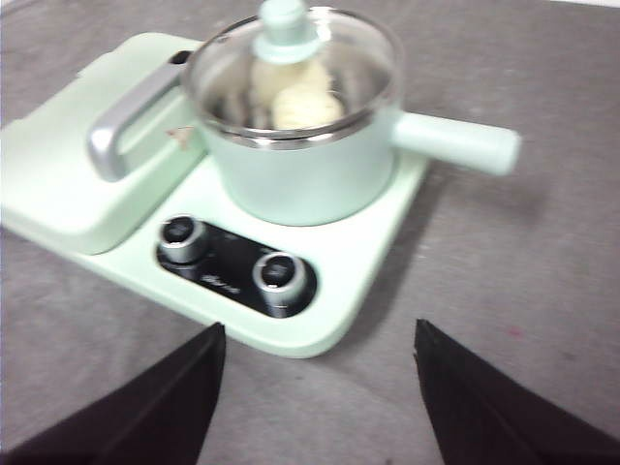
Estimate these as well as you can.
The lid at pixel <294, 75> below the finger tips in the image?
no

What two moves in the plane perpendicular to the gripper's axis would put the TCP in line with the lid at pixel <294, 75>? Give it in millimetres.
left by 19 mm; up by 62 mm

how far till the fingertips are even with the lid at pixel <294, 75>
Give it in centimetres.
roughly 26.1 cm

